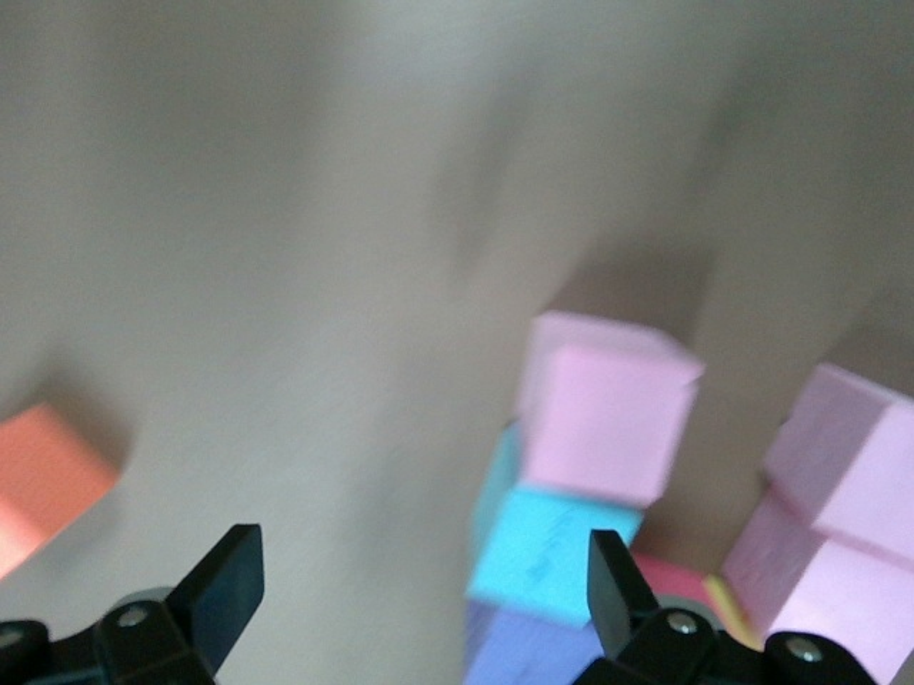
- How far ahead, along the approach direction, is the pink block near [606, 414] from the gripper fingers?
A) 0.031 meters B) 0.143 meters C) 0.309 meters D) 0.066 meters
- D) 0.066 meters
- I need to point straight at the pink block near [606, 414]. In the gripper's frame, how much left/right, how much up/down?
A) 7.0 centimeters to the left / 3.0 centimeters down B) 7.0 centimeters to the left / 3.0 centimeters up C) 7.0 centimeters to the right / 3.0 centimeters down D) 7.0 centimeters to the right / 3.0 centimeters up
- D) 7.0 centimeters to the right / 3.0 centimeters up
